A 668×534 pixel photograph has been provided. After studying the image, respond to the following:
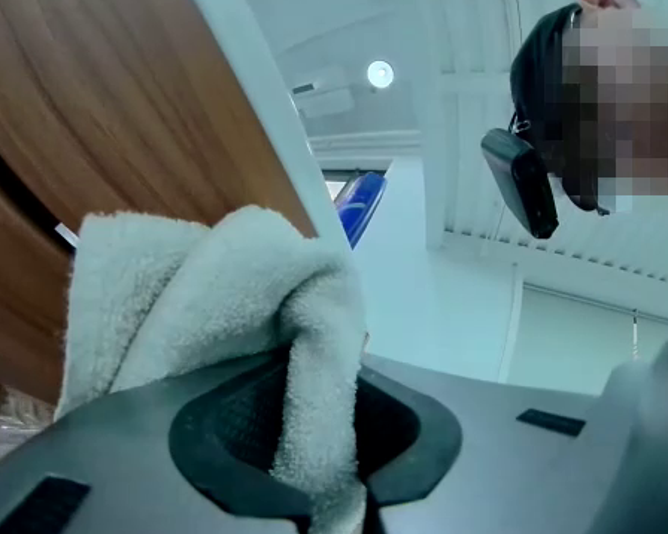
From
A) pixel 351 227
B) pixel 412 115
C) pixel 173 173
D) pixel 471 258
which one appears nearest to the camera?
pixel 173 173

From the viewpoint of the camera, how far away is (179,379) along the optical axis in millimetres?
67

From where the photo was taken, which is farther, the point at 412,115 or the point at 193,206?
the point at 412,115

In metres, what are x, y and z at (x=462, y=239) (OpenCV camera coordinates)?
(1.564, -0.303, 2.575)

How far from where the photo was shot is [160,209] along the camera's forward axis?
0.06 meters

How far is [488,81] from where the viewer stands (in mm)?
1093

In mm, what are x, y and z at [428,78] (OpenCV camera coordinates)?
(695, -1265, 1202)

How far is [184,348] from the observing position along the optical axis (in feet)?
0.22

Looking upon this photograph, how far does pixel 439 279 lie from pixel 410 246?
533mm

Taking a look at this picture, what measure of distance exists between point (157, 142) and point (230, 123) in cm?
2.5

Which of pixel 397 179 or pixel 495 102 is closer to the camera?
pixel 495 102

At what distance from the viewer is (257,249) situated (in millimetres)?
77

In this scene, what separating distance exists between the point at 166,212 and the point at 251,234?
32mm

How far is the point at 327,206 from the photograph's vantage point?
13.1 cm

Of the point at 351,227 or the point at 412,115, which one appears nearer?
the point at 351,227

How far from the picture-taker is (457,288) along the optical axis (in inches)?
89.89

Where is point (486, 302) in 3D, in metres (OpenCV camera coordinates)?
(1.542, 0.380, 2.111)

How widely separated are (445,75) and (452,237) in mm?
1839

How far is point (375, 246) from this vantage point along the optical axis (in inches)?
111.03

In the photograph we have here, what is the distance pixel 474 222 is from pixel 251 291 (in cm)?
284.1

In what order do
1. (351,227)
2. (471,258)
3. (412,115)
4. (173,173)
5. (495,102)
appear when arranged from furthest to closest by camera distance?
(412,115) > (471,258) > (495,102) > (351,227) > (173,173)

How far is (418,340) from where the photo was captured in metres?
2.11

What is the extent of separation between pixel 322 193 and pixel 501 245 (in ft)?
9.82
